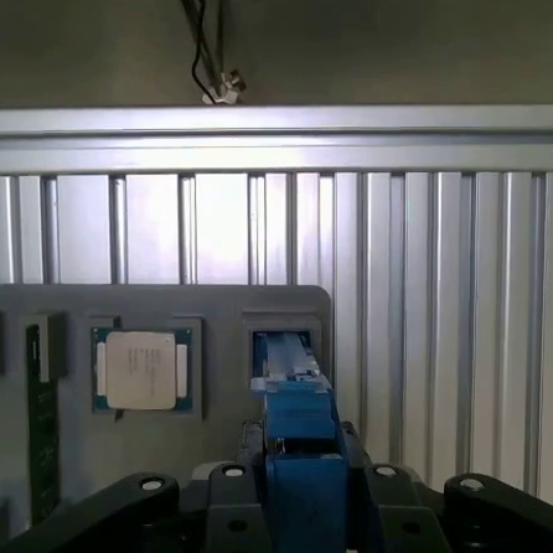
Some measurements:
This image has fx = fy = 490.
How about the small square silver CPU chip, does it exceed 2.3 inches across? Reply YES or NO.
NO
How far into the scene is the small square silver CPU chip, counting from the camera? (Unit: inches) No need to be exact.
10 inches
